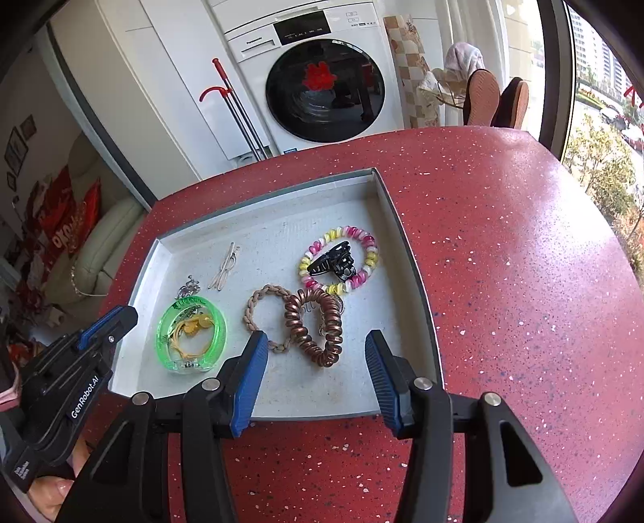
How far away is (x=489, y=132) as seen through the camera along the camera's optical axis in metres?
0.271

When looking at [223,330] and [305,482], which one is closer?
[305,482]

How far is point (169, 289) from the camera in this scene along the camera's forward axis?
268 mm

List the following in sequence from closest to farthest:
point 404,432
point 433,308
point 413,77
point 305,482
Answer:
point 404,432
point 305,482
point 433,308
point 413,77

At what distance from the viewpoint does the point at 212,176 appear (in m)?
0.975

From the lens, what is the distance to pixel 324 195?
0.251 meters

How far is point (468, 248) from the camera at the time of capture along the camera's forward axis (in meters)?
0.187

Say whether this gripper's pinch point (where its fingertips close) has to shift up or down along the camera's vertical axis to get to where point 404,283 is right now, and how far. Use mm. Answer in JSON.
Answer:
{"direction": "up", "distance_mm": 30}

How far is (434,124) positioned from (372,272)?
1.140 metres

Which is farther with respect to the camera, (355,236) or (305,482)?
(355,236)

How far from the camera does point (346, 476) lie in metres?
0.120

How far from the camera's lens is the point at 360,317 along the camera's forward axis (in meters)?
0.180

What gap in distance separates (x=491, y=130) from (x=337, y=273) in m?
0.361

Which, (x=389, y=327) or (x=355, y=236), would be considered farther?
(x=355, y=236)

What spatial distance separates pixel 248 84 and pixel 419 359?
1124 millimetres

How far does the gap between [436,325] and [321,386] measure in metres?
0.092

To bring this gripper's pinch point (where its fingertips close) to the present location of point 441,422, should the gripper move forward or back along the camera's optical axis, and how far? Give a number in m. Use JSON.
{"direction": "back", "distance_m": 0.073}

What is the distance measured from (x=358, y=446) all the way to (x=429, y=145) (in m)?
0.355

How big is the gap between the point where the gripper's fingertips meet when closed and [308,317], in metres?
0.063

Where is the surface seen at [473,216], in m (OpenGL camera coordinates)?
(0.155, 0.057, -0.202)

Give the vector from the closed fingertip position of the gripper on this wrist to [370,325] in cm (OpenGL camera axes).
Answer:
(3.9, 0.0, -4.4)

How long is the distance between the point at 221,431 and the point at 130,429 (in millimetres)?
32

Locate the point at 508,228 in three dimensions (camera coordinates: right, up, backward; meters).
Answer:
(0.186, 0.044, -0.182)

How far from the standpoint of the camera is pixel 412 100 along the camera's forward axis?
86.8 cm

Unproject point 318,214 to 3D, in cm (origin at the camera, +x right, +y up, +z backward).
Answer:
(0.4, 6.4, -25.7)

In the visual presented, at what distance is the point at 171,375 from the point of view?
7.81 inches

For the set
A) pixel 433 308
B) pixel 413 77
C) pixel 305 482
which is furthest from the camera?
pixel 413 77
